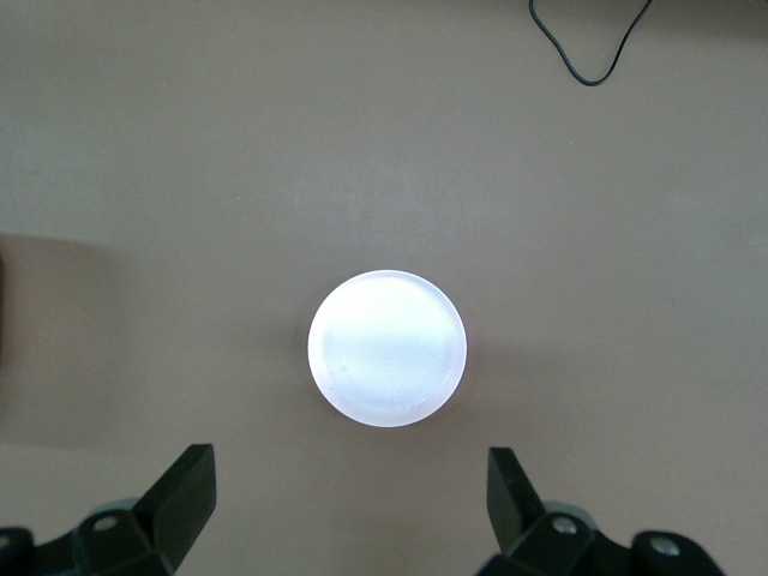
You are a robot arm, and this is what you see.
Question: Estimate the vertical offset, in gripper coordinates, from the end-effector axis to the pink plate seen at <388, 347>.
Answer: 5.3 cm down

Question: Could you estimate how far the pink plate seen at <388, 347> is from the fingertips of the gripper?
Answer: about 38.7 cm

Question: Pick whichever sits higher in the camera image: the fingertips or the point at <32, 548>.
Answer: the fingertips

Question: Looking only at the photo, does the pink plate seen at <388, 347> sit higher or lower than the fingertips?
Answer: higher

